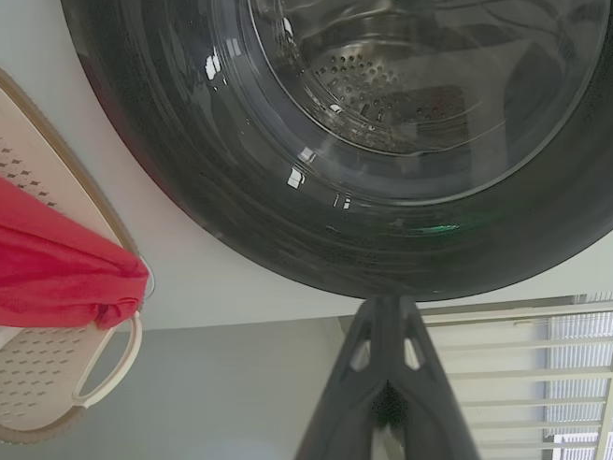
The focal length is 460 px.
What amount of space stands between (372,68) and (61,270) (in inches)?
12.90

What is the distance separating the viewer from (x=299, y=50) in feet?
1.323

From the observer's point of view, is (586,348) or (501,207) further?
(586,348)

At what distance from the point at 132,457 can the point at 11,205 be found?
0.412 meters

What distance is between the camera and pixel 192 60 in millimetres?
375

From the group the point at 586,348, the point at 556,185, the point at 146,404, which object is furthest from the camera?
the point at 586,348

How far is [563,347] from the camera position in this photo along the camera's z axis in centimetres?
137.1

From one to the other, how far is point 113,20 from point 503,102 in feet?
0.987

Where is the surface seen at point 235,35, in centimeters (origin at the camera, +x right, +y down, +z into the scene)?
(-5.8, -16.3, 39.7)

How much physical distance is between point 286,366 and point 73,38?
0.976 meters

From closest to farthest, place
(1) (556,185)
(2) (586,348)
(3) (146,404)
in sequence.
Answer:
(1) (556,185) → (3) (146,404) → (2) (586,348)

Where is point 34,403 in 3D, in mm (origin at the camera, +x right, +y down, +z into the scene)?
(-224, 145, 414)

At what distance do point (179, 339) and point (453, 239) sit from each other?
1.795ft

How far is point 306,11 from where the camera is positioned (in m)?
0.387

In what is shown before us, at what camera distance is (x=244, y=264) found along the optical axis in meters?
0.515

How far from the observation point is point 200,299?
56.4cm

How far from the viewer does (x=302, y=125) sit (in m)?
0.431

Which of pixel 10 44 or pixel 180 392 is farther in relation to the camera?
pixel 180 392

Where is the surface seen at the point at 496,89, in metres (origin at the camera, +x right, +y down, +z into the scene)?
(0.154, -0.115, 0.352)

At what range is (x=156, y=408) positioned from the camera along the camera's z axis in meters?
0.714

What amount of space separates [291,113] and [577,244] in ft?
0.923

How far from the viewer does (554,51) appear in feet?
1.039

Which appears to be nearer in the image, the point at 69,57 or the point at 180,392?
the point at 69,57
